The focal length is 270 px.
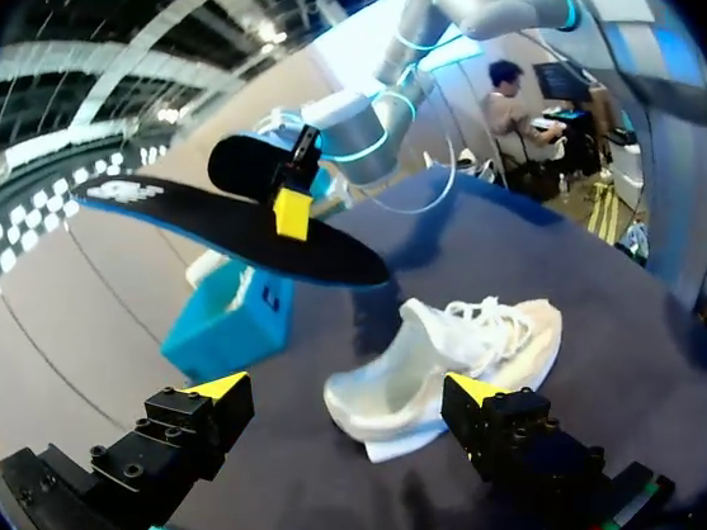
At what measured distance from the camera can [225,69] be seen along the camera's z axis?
4.349 metres

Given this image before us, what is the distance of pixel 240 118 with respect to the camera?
2.111 metres

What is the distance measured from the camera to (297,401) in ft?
1.298

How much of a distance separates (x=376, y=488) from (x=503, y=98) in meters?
2.104

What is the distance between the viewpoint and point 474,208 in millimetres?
615

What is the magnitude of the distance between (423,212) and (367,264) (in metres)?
0.576

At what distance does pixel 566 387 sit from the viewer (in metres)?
0.209

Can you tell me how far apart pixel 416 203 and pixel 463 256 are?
35.6 cm

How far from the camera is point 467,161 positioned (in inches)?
69.04

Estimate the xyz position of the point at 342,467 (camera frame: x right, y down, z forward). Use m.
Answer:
(-0.013, 0.254, 0.269)

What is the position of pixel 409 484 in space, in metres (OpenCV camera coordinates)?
(0.063, 0.240, 0.217)

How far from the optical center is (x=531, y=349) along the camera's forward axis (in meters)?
0.224

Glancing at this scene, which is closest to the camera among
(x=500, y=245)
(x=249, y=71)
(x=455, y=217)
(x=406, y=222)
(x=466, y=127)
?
(x=500, y=245)

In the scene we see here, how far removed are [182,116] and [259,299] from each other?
703.8 cm

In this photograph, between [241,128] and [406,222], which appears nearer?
[406,222]

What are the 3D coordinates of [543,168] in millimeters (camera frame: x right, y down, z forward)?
(1554, -810, 1687)

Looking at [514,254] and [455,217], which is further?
[455,217]

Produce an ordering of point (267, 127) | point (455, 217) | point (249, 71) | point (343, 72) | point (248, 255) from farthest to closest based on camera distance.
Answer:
point (249, 71) > point (343, 72) > point (455, 217) > point (267, 127) > point (248, 255)

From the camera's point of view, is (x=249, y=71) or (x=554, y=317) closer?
(x=554, y=317)

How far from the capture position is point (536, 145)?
4.815ft

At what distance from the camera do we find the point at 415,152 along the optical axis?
2087 millimetres

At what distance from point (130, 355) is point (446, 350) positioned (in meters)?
2.196

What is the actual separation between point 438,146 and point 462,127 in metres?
0.280
